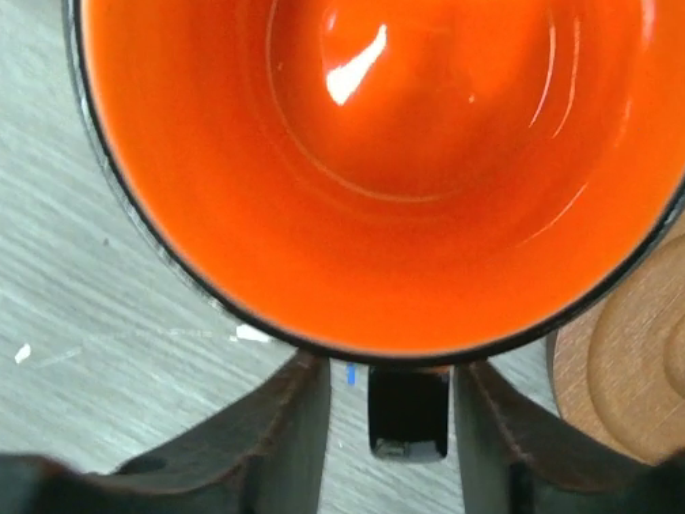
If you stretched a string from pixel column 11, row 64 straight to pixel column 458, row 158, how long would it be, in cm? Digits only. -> 13
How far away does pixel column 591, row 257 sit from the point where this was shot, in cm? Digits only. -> 9
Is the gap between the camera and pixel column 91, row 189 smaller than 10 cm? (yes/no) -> No
